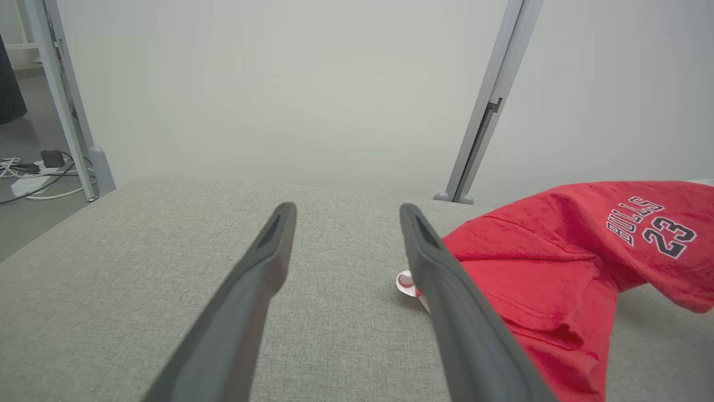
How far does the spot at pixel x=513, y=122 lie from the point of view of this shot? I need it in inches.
~25.7 inches
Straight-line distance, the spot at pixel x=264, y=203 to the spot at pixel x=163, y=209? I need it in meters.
~0.123 meters
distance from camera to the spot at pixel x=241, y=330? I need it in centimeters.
~6.0 centimeters
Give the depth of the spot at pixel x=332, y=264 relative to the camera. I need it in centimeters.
~27.9 centimeters
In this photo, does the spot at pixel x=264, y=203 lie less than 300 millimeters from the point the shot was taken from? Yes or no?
no
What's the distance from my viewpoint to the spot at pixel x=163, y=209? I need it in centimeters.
~33.9 centimeters
